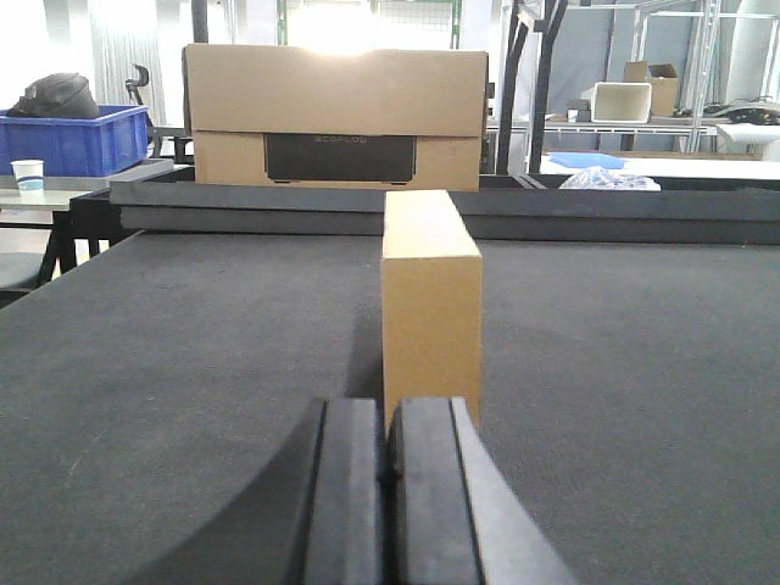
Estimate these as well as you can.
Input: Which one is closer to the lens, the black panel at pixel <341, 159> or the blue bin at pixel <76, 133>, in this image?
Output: The black panel is in front.
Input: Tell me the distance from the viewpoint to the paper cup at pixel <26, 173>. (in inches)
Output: Around 57.5 inches.
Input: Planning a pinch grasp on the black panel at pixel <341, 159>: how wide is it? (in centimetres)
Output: My estimate is 7.2 centimetres.
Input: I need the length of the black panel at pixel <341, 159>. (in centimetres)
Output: Around 24.7 centimetres long.
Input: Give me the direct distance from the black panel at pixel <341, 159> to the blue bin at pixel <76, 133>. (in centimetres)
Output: The distance is about 94.7 centimetres.
